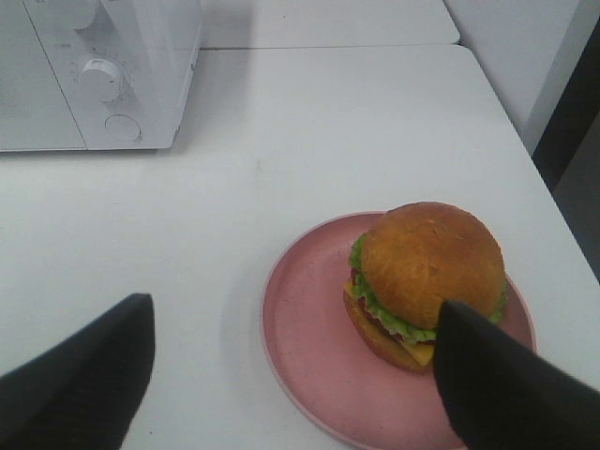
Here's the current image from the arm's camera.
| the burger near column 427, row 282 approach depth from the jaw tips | 17 cm |
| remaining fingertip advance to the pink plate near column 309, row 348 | 20 cm |
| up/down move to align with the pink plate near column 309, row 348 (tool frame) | 16 cm down |
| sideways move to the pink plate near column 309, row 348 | 1 cm to the right |
